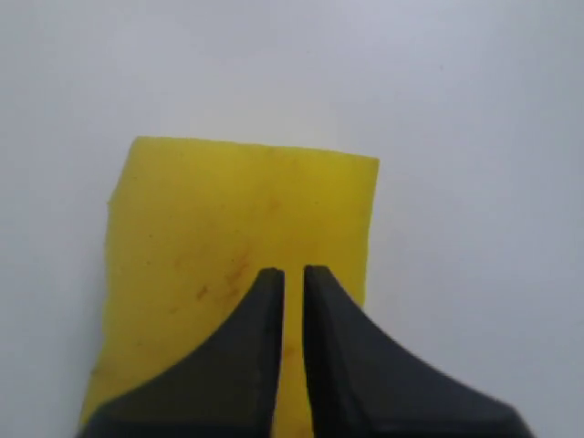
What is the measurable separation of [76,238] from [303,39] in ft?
0.475

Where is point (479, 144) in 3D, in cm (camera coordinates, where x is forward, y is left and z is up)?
(21.9, -9.2, 2.6)

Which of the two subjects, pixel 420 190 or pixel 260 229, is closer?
pixel 260 229

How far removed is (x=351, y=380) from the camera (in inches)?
2.70

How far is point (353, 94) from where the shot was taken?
22.1 centimetres

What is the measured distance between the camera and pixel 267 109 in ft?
0.719

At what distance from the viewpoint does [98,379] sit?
5.90 inches

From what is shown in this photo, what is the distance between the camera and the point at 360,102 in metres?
0.220

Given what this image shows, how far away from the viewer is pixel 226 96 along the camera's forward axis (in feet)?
0.719

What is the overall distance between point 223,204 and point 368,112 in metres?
0.100

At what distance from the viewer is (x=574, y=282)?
0.694ft

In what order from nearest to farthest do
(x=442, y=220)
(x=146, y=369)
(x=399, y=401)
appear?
(x=399, y=401) → (x=146, y=369) → (x=442, y=220)

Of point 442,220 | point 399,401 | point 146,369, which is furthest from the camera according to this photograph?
point 442,220

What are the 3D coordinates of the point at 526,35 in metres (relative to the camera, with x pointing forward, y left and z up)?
(0.227, -0.118, 0.082)

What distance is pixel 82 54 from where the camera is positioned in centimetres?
22.1

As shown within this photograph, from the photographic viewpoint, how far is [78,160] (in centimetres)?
21.5

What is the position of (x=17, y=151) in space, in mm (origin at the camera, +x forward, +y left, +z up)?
(215, 129, 22)

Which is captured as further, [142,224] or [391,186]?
[391,186]

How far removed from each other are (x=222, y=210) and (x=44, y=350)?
0.397 ft

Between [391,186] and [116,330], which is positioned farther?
[391,186]

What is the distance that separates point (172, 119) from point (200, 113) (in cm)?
1.3

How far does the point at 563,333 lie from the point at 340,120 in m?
0.142

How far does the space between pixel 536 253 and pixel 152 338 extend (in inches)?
6.86
